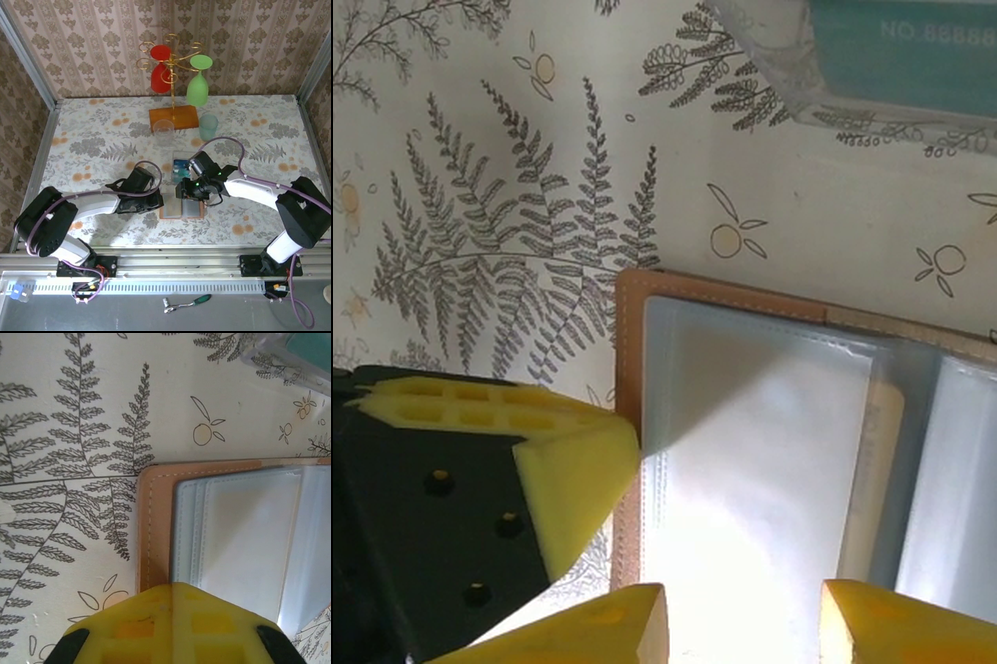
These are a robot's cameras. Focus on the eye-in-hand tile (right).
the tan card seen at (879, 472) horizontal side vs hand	Right.
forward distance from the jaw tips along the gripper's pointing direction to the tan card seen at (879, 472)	36 mm.
